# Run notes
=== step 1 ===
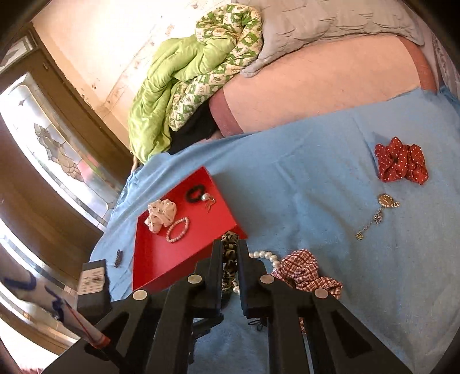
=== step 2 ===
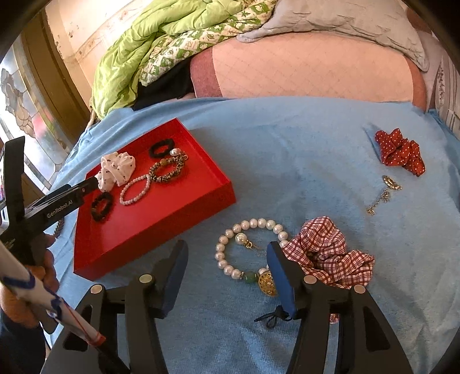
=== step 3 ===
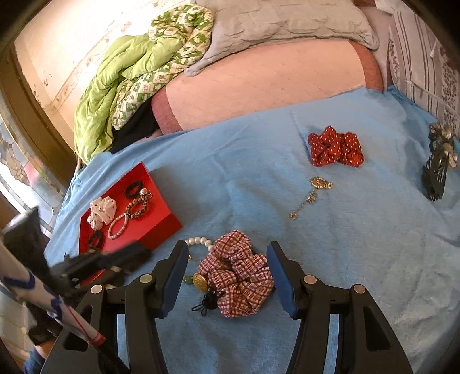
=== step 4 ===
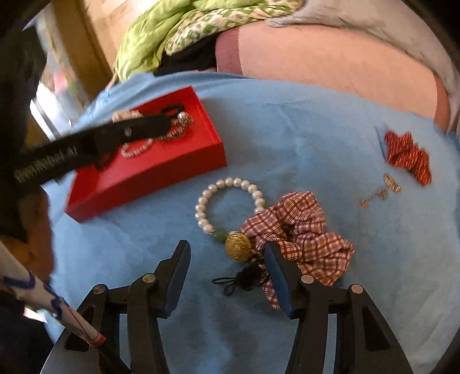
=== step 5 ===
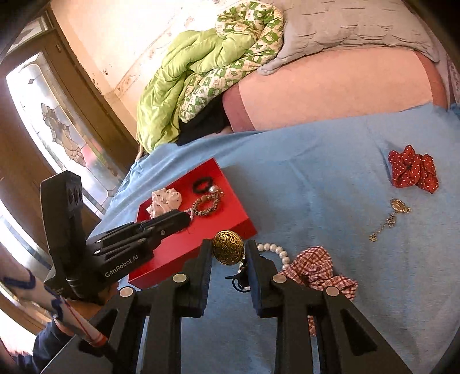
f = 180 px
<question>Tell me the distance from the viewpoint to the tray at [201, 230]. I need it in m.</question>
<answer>0.309 m.</answer>
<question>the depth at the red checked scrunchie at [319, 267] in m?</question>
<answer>0.144 m.</answer>
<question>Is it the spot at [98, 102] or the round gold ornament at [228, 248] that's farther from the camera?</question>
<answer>The spot at [98, 102].</answer>
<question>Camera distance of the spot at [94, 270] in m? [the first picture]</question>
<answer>0.126 m.</answer>
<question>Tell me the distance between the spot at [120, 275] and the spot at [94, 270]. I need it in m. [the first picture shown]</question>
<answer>0.310 m.</answer>
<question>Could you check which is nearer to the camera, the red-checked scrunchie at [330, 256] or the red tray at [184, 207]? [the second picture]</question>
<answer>The red-checked scrunchie.</answer>
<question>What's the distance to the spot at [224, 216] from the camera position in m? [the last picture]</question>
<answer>0.308 m.</answer>
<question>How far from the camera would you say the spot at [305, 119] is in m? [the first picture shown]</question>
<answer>0.402 m.</answer>
